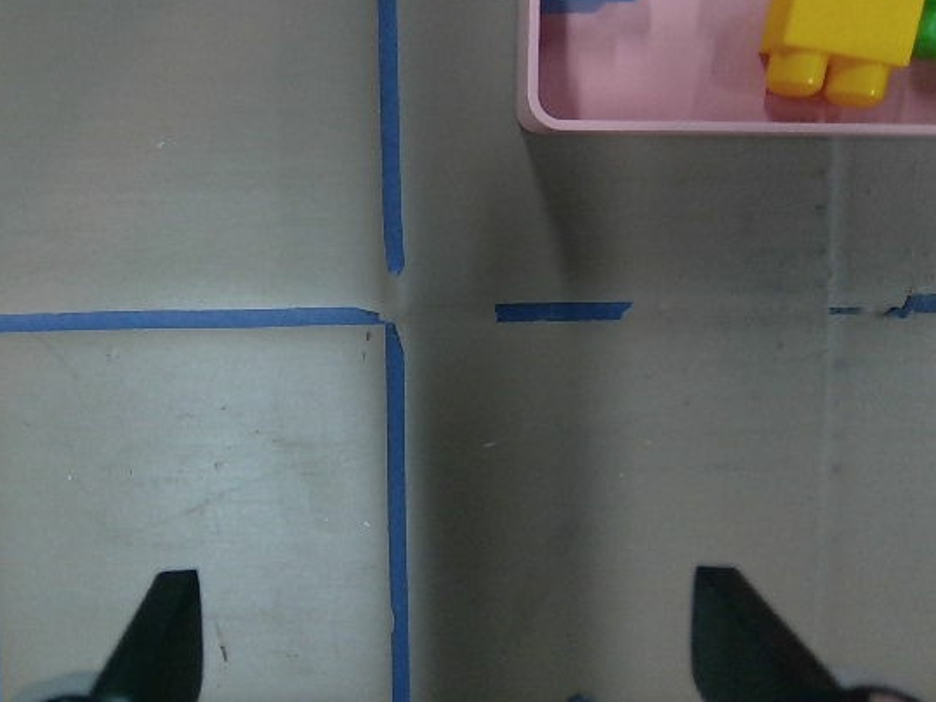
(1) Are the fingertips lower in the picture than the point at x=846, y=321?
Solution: Yes.
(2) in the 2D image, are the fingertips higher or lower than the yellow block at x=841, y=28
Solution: Lower.
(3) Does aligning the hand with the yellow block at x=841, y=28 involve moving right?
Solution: Yes.
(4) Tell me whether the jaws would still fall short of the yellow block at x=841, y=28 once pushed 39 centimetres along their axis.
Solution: No.
